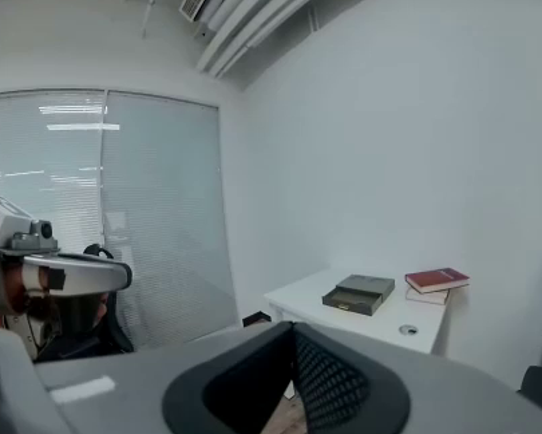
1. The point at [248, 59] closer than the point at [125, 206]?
No.
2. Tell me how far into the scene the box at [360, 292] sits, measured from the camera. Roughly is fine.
0.8m.
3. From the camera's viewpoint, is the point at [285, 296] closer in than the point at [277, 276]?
Yes.
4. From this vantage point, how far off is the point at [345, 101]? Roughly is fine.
1.2m.
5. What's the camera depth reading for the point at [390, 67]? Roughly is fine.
0.9m.
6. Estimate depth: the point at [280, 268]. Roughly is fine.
1.8m.
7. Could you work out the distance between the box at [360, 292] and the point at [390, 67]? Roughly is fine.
1.2m.
